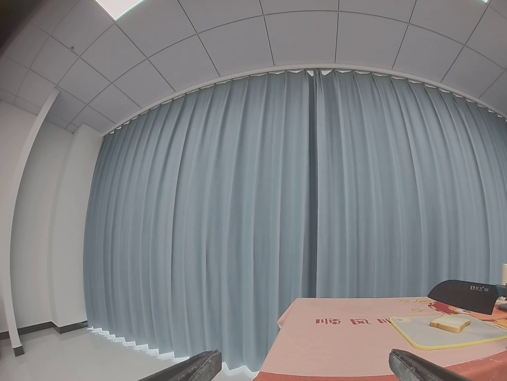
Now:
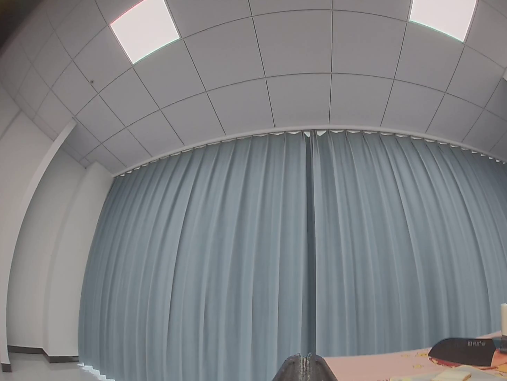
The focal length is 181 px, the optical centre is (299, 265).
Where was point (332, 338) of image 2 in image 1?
[332, 283]
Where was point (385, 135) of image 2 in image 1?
[396, 79]
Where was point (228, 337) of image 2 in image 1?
[230, 283]
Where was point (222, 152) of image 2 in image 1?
[217, 95]
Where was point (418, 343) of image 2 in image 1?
[417, 293]
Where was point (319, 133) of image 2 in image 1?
[324, 72]
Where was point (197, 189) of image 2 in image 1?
[192, 136]
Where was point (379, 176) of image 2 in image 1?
[388, 121]
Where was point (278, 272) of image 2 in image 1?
[279, 217]
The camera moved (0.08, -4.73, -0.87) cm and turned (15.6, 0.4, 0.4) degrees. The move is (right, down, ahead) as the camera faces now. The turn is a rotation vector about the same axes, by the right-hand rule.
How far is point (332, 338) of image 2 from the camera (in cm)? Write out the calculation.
In image 1: (332, 283)
Lens distortion: small
Corrected for the turn = (332, 283) rotated by (-15.6, -0.4, -0.4) degrees = (333, 335)
Disparity in y = 335 - 338 = -3 px, too small to triangulate
Depth by eye ≈ 119.9 cm
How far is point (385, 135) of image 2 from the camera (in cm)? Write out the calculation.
In image 1: (396, 79)
Lens distortion: too large to triangulate
Depth by eye ≈ 169.9 cm
